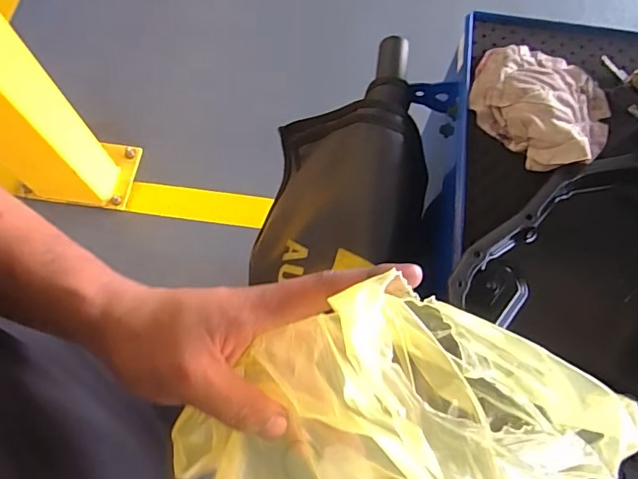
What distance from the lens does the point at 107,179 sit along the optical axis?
1.532 meters

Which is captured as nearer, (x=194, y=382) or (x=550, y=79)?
(x=194, y=382)

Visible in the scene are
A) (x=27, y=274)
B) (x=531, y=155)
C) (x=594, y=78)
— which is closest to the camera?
(x=27, y=274)

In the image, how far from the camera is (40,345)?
331 millimetres

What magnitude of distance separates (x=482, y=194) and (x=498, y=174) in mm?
29

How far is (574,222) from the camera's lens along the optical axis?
0.508m

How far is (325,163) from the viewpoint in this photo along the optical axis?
57.9 cm

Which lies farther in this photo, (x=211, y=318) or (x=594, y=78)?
(x=594, y=78)

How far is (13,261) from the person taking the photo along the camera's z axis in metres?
0.268

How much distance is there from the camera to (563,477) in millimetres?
187

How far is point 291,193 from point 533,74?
1.005 ft

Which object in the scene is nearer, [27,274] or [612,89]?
[27,274]

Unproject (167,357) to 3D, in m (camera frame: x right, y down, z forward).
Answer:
(-0.074, 0.058, 0.232)

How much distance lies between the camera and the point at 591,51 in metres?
0.538

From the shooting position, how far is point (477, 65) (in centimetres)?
52.7

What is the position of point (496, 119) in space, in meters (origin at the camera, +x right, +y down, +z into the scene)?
(0.185, -0.125, 0.496)

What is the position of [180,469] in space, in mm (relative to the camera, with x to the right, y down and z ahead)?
(-74, 123, 255)

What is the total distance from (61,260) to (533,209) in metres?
0.383

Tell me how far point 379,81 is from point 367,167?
4.00 inches

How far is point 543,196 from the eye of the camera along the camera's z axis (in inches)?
17.45

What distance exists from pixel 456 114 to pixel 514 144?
8.3 centimetres

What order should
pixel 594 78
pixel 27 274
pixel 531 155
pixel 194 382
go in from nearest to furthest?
pixel 194 382 < pixel 27 274 < pixel 531 155 < pixel 594 78

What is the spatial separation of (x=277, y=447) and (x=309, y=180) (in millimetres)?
367
